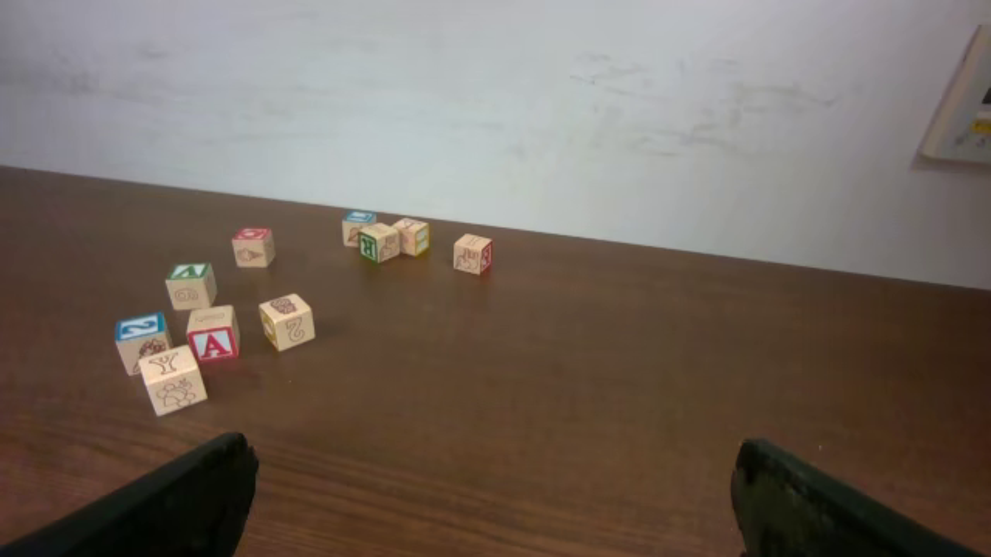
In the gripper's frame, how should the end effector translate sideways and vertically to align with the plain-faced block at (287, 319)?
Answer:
left: 15.9 cm, down: 11.9 cm
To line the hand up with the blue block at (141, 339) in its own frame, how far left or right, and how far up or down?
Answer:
left: 24.7 cm, down: 11.4 cm
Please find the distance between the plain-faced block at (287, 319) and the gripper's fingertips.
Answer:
33.0 cm
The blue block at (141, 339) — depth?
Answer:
35.0 cm
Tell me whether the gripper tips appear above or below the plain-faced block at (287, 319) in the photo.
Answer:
below
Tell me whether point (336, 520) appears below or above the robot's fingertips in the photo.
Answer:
below
